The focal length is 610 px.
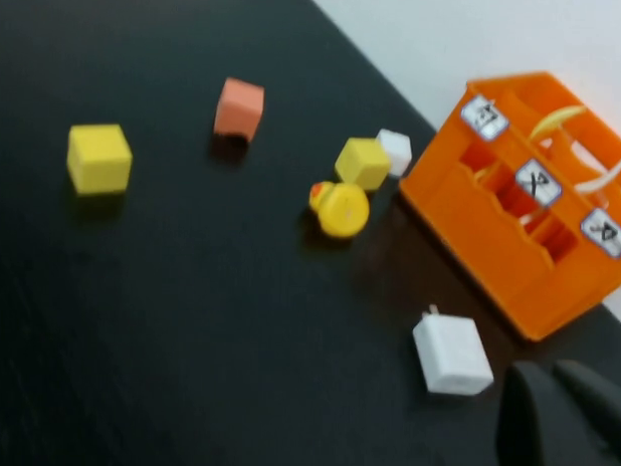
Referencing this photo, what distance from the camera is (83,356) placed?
0.378 metres

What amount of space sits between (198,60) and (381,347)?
0.338 metres

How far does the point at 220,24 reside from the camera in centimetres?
66.6

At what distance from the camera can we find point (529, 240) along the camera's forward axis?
0.518 m

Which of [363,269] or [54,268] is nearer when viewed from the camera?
[54,268]

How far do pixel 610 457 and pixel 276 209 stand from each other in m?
0.450

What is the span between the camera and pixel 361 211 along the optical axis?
1.758 feet

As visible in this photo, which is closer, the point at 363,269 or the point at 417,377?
the point at 417,377

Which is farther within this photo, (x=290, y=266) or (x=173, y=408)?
(x=290, y=266)

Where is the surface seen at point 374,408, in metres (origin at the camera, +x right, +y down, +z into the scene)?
(0.046, 0.126, 0.438)

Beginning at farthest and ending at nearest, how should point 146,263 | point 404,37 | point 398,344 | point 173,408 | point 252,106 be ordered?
point 404,37 → point 252,106 → point 398,344 → point 146,263 → point 173,408

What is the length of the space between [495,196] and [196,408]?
1.029 ft

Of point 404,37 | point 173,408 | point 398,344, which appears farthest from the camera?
point 404,37

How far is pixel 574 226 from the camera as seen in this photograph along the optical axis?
48.2cm

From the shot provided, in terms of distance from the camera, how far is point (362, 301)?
1.634 feet

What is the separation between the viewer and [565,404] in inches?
3.79

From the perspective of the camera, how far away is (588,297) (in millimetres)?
497

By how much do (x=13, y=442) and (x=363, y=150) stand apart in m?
0.381

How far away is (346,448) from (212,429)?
9.2 centimetres

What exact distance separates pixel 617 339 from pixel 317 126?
36.2 cm

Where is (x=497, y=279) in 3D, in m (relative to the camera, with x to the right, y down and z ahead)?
(0.168, 0.042, 0.551)

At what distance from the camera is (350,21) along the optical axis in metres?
0.806

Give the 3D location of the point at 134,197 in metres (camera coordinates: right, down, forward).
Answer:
(-0.137, -0.028, 0.473)
